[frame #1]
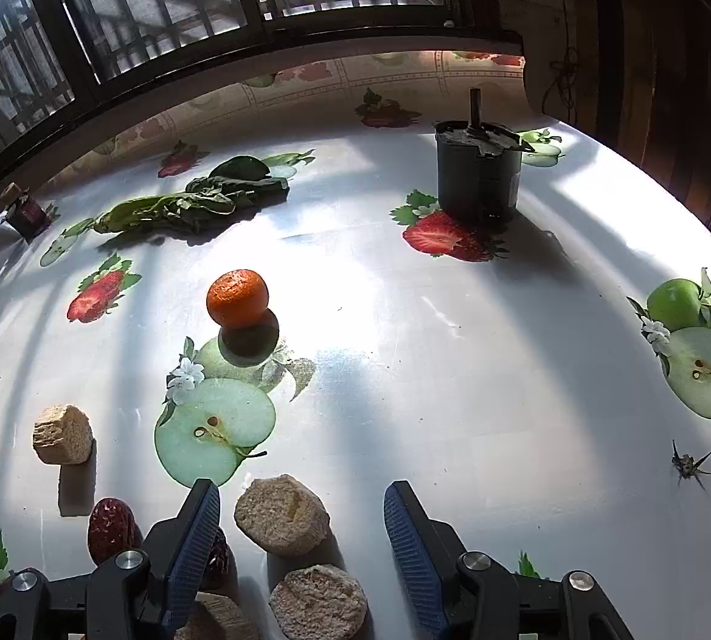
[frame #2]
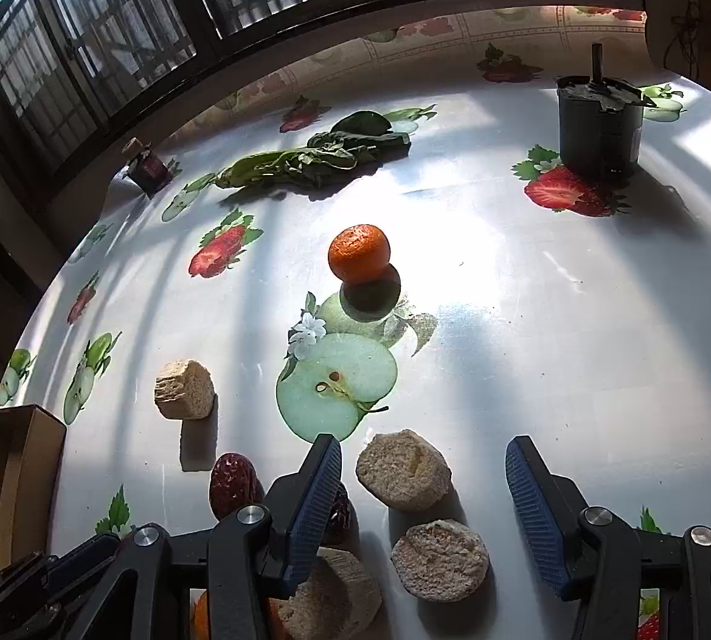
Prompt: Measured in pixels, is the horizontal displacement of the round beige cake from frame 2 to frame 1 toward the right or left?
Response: Left.

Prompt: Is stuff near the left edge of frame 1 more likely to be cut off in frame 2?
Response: No.

